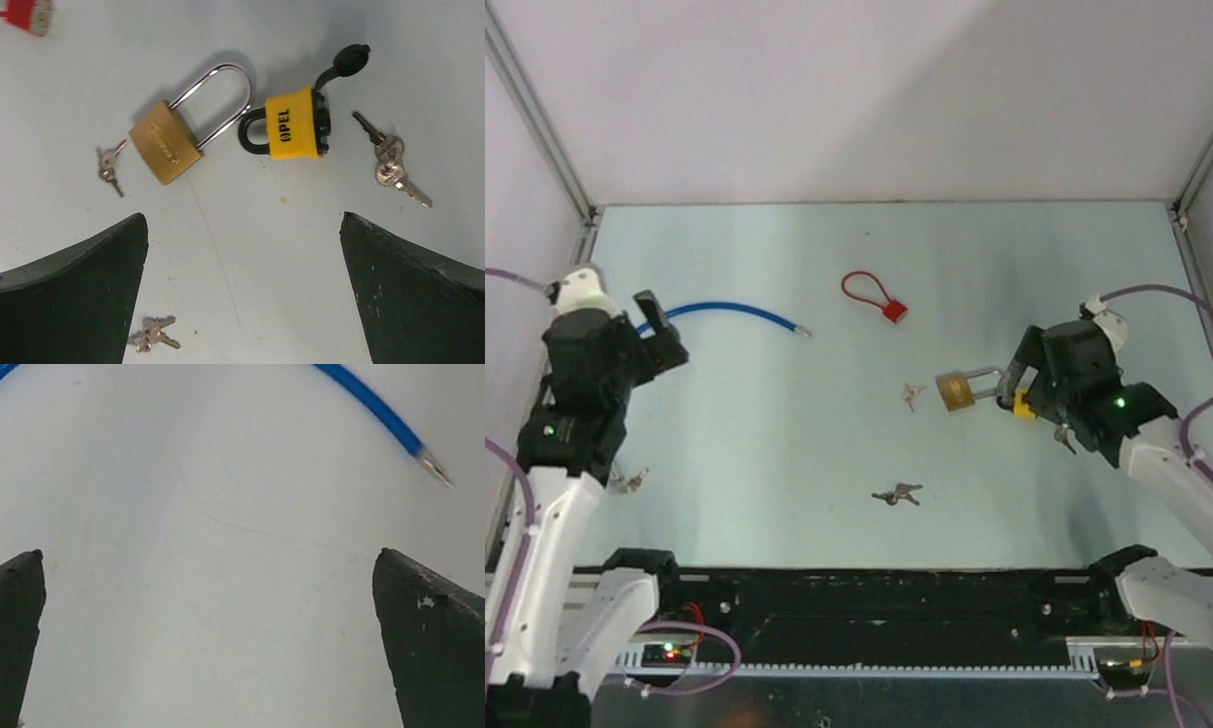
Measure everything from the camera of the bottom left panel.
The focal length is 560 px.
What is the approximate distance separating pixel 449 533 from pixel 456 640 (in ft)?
1.142

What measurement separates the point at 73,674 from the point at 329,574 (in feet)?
0.601

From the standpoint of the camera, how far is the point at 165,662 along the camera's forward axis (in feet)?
1.181

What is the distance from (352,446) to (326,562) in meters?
0.092

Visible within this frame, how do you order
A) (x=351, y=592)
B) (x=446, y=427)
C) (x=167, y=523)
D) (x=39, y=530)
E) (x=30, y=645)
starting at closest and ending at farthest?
(x=30, y=645), (x=39, y=530), (x=167, y=523), (x=351, y=592), (x=446, y=427)

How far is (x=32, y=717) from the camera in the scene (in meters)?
0.335

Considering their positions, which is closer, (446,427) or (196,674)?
(196,674)

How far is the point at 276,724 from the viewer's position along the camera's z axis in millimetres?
373

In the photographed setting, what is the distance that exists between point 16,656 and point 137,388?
29.1cm

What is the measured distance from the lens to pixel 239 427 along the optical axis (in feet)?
1.304

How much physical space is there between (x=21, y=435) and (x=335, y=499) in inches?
8.80

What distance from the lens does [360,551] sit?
1.337ft

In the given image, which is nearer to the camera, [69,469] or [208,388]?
[69,469]

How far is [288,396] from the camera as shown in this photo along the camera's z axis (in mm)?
412

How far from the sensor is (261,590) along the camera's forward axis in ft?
1.260

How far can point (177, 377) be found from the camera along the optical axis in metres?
0.391

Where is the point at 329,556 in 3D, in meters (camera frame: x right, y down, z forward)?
(0.061, 0.007, 0.401)

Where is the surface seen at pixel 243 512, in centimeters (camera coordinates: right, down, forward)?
(0.0, -2.4, 38.9)

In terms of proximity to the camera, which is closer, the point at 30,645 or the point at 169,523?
the point at 30,645

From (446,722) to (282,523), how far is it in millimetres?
290

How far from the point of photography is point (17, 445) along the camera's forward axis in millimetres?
355

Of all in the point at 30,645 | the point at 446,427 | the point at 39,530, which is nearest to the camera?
the point at 30,645

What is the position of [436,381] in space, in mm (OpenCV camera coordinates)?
(157, -134, 448)
